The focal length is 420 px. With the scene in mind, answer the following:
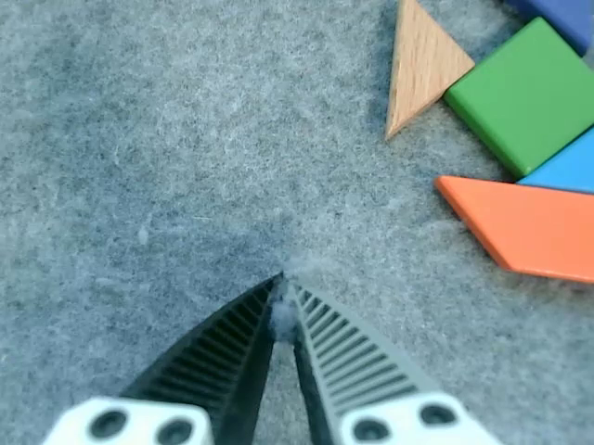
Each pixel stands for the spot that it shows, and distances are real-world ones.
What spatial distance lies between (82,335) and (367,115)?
119 millimetres

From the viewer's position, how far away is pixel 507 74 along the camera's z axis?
124mm

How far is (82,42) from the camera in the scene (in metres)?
0.149

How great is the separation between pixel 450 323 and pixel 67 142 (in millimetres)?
141

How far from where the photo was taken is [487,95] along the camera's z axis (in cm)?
12.4

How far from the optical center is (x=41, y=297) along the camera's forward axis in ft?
0.469

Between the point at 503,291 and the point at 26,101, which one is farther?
the point at 26,101

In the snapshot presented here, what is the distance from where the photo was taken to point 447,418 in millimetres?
75

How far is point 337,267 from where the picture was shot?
0.435ft

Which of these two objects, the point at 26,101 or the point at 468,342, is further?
the point at 26,101

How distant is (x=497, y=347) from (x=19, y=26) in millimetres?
197

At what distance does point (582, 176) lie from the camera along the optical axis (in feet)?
0.390

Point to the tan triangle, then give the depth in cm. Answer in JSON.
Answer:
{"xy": [422, 60], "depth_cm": 12.7}

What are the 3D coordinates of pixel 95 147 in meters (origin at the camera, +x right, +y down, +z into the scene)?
(-0.070, -0.026, 0.145)

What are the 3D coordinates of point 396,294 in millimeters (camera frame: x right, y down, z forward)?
(31, 22, 130)

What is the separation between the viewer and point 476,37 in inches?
5.29

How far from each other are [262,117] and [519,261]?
0.090 metres
